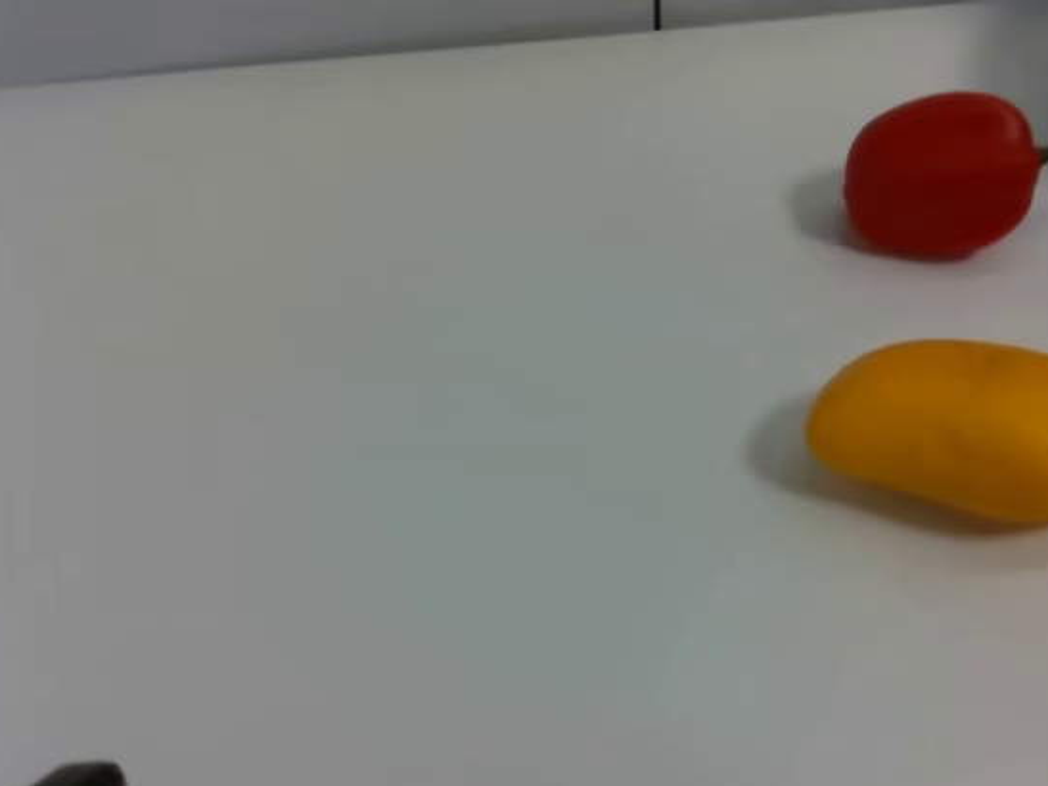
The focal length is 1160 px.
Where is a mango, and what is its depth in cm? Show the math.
Location: (1001, 432)
Endpoints: (966, 512), (1010, 346)
Size in the image = √((1010 − 966)² + (512 − 346)²) = 172 px
Physical size ≈ 6.2 cm
Depth = focal length × physical size / size in the image = 1160 × 6.2 / 172 = 41.8 cm
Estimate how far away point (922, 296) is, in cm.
51.2
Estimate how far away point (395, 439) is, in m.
0.475
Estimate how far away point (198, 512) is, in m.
0.456
